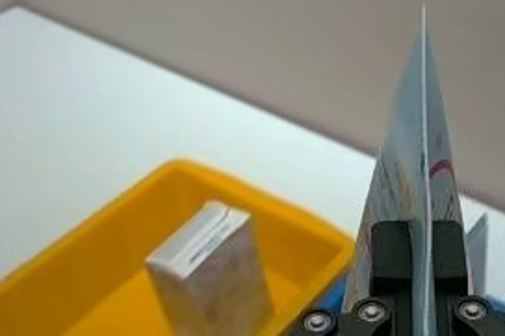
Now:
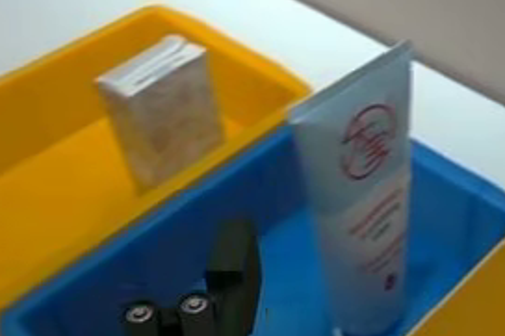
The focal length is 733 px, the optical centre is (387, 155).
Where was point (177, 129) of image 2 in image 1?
[228, 297]
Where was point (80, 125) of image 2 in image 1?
[113, 287]
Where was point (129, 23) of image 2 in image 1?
[154, 181]
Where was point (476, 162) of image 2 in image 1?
out of view
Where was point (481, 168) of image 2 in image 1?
out of view
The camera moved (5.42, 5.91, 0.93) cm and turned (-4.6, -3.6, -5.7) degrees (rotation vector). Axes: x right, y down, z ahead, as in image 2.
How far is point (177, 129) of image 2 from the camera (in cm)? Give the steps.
In image 1: (228, 297)
Lens distortion: small
Corrected for the turn = (228, 297) rotated by (4.6, 3.6, 5.7) degrees = (267, 222)
Shift in y = 222 - 129 = 93 px
Pixels from centre = 222 - 155 = 67 px
Depth = (focal length * move down - pixels from centre * move ahead) / shift = (733 * 5.91 - 67 * 0.93) / 93 = (4332.03 - 62.31) / 93 = 4269.72 / 93 = 45.9 cm
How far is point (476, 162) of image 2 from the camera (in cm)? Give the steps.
In image 1: out of view, so can't triangulate
Depth by eye ~ 53.5 cm
